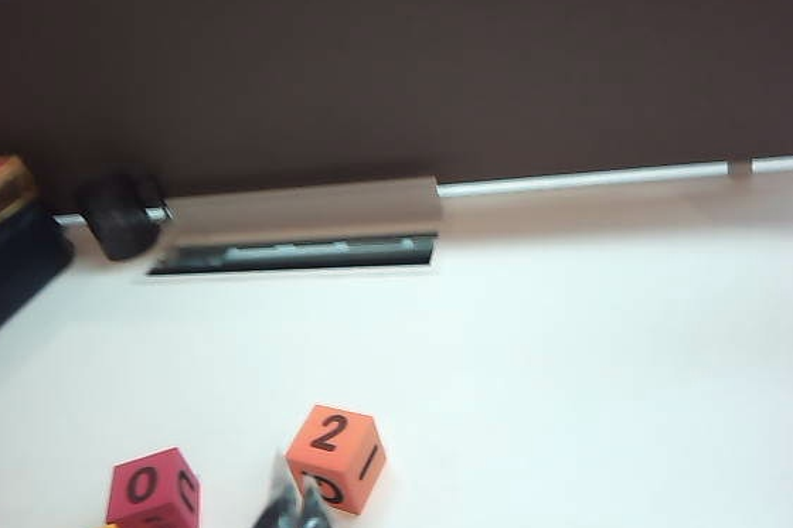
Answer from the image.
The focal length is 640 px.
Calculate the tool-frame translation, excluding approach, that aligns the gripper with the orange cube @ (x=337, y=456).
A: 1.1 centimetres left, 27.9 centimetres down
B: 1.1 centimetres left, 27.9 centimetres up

A: 1.1 centimetres left, 27.9 centimetres down

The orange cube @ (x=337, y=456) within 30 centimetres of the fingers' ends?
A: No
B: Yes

A: No

